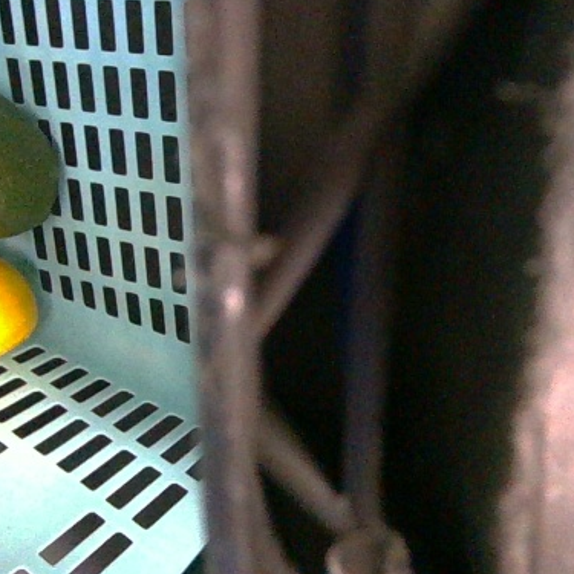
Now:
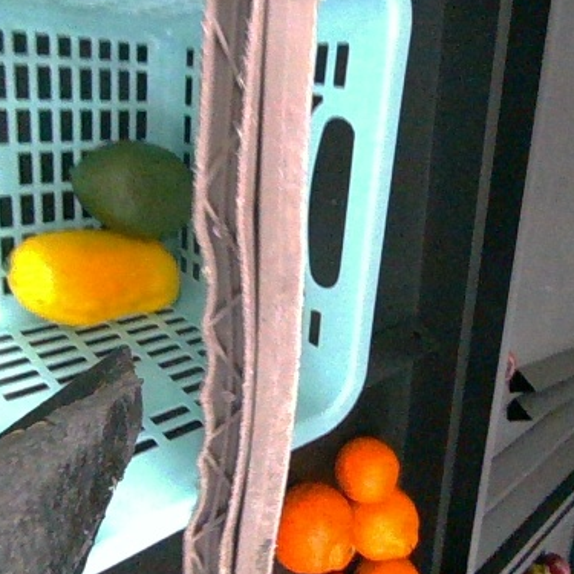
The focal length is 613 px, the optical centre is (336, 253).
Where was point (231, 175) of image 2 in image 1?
moved
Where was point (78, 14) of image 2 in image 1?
out of view
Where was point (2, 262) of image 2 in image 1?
out of view
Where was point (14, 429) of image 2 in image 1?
on the gripper
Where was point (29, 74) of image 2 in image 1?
out of view
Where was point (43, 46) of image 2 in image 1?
out of view
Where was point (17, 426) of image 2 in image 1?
on the gripper
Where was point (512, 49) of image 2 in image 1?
out of view
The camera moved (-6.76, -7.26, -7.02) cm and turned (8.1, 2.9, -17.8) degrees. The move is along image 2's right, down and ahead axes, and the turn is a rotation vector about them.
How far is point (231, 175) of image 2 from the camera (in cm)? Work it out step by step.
Match in image 1: it moved, so can't triangulate
Depth by eye: about 15.7 cm
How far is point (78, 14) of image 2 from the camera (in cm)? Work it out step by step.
Match in image 1: out of view, so can't triangulate
Depth by eye: about 39.5 cm
